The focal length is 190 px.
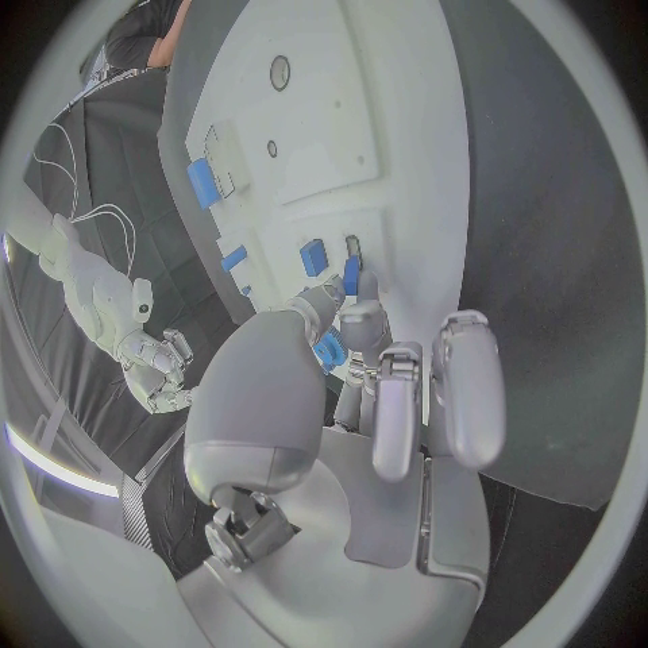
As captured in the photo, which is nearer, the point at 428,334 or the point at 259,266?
the point at 428,334

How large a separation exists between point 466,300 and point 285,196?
0.529 ft

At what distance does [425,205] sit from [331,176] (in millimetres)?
64

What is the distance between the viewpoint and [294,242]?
0.573 ft

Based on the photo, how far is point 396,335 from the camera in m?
0.165

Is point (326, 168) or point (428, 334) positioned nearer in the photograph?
point (326, 168)

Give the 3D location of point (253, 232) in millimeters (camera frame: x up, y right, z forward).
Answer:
(96, -98, 217)

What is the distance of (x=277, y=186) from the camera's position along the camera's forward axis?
145 millimetres

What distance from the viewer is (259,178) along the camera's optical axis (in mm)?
160

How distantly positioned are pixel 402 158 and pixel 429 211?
29 mm

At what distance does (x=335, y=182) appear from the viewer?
111 mm

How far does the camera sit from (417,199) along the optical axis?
90 mm

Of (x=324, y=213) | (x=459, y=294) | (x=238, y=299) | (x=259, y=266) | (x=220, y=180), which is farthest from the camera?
(x=238, y=299)

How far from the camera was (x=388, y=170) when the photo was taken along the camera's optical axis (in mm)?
91

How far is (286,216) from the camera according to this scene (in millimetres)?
168

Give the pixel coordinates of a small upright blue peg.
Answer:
(351, 277)

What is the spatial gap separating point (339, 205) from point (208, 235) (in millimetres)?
419

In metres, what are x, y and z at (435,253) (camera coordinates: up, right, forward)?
(0.036, 0.068, 0.101)
